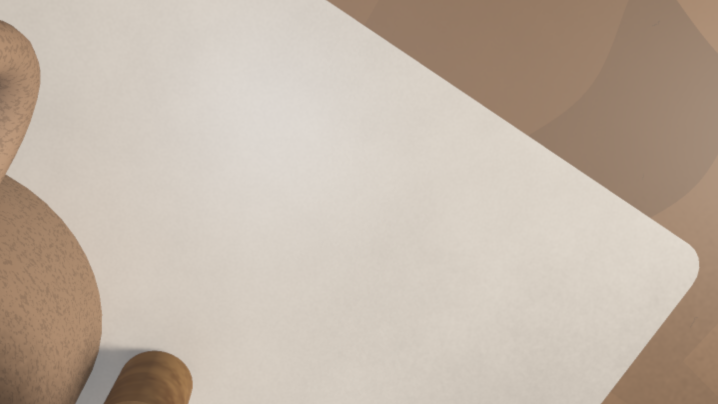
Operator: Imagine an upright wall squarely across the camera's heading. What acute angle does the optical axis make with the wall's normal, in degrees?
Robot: 76°
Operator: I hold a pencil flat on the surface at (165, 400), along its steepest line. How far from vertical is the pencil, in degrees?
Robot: 0°
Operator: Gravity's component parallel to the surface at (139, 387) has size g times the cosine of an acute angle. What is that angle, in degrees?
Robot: 0°
